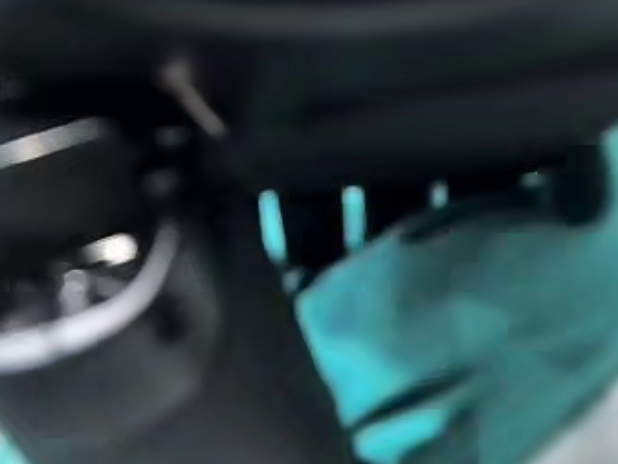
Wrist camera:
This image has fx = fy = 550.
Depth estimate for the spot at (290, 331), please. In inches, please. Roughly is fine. 3in.
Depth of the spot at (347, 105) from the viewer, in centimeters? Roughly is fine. 6cm.
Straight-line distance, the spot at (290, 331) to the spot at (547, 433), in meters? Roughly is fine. 0.10m.
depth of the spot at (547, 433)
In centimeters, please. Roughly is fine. 14cm.
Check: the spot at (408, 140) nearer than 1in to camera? No.
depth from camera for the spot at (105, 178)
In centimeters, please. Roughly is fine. 7cm.
